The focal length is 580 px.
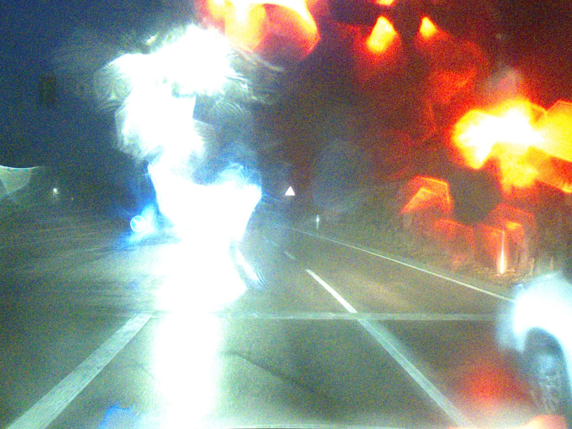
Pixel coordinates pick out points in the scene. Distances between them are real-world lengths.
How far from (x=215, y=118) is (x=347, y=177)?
62.2 ft

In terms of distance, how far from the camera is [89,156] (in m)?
22.9

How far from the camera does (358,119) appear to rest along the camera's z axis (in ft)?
146

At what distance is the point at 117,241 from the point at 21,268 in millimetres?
9154

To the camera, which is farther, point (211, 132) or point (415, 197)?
point (211, 132)

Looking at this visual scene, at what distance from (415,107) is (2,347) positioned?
23376 mm

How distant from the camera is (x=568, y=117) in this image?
18.0 meters

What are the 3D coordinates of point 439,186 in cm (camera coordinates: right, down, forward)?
(488, -83, 1846)

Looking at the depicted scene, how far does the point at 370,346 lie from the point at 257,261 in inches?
397

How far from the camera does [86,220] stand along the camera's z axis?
2298 cm

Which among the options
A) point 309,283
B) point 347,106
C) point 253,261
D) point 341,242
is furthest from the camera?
point 347,106

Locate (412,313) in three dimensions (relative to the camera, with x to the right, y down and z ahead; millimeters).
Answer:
(1876, 1406, 8663)

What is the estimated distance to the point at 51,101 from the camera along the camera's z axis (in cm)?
2344

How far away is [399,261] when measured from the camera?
57.0ft

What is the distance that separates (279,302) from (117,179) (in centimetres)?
1588

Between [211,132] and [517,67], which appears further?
[211,132]

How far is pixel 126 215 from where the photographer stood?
2347 centimetres

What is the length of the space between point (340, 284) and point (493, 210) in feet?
17.4

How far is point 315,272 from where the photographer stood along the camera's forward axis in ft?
46.1

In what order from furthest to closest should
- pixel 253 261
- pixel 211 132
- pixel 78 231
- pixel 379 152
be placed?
pixel 379 152 → pixel 211 132 → pixel 78 231 → pixel 253 261

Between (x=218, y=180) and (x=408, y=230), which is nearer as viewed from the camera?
(x=408, y=230)

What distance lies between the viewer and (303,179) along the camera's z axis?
1984 inches

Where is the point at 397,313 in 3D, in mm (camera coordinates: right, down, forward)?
(1673, 1417, 8730)
